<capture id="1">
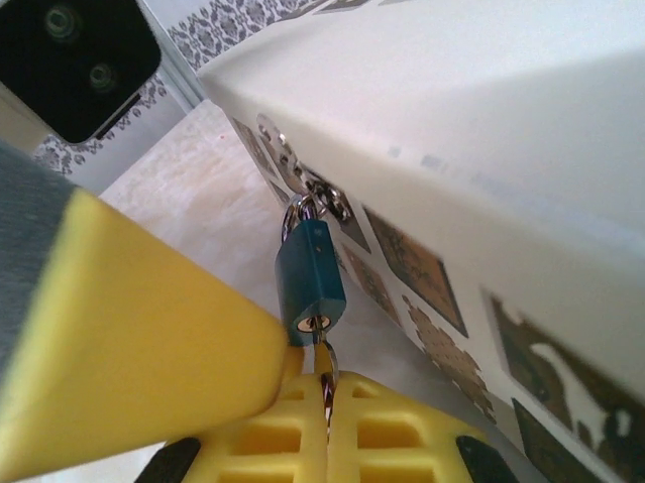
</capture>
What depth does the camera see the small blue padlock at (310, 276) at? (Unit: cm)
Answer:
9.3
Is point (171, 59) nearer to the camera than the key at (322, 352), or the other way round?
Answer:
key at (322, 352)
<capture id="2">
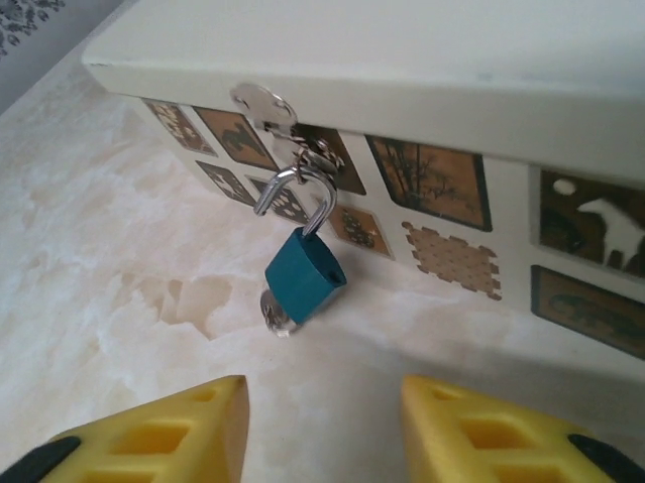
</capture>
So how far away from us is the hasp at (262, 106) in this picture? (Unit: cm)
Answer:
10.4
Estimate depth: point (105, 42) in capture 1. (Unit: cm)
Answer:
10.9
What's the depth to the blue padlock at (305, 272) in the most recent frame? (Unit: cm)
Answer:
12.6
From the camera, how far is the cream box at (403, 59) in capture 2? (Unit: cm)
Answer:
7.2
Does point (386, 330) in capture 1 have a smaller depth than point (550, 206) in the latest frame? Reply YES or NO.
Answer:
NO
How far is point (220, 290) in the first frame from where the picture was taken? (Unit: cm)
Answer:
6.0
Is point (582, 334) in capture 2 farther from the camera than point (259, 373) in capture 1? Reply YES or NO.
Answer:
YES
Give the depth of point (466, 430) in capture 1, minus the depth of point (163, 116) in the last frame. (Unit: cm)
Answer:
-9.3
